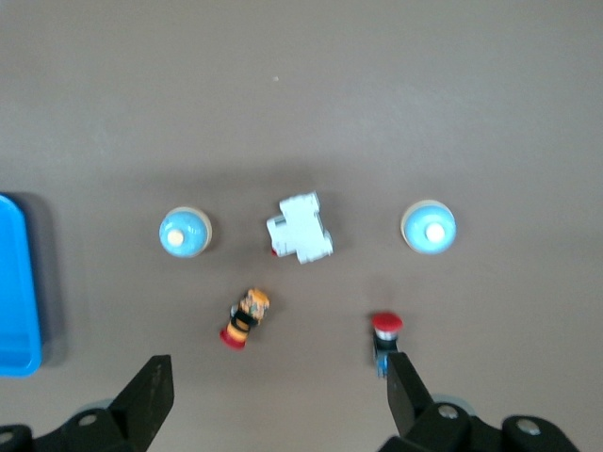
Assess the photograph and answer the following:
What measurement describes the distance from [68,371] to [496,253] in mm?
634

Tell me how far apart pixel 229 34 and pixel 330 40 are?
119mm

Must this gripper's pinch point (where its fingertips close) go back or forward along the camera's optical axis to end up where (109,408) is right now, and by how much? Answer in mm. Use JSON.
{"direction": "back", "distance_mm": 51}

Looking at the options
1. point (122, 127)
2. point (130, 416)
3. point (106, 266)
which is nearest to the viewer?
point (130, 416)

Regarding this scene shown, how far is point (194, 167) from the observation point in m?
0.47

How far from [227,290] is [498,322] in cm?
36.3

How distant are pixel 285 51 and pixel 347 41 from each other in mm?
72

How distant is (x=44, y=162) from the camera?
480 mm

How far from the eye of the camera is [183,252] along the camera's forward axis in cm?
45.6

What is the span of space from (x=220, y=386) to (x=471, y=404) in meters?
0.36

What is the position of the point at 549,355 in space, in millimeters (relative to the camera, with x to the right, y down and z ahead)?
(326, 170, 479)

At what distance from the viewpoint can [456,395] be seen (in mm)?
503

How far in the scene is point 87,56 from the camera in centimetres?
44.7

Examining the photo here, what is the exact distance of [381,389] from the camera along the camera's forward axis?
1.675ft

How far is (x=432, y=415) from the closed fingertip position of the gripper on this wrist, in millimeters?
77

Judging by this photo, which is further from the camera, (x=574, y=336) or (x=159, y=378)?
(x=574, y=336)

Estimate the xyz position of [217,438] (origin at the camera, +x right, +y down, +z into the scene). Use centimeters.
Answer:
(-13.2, 32.2, 55.2)

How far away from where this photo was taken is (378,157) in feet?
1.46

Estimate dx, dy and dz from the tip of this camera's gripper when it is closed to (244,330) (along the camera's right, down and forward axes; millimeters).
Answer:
(-67, 76, 313)

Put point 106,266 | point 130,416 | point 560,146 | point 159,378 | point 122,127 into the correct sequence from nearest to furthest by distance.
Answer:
point 130,416 < point 159,378 < point 560,146 < point 122,127 < point 106,266

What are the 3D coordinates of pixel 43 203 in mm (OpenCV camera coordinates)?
(-354, -32, 492)

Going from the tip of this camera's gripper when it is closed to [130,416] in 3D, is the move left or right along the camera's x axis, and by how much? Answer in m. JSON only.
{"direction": "left", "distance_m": 0.044}

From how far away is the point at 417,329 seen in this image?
0.49m

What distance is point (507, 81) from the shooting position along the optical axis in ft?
1.36

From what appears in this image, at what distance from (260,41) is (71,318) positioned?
466 millimetres

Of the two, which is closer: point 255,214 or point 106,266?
point 255,214

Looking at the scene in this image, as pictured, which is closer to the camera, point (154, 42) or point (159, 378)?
point (159, 378)
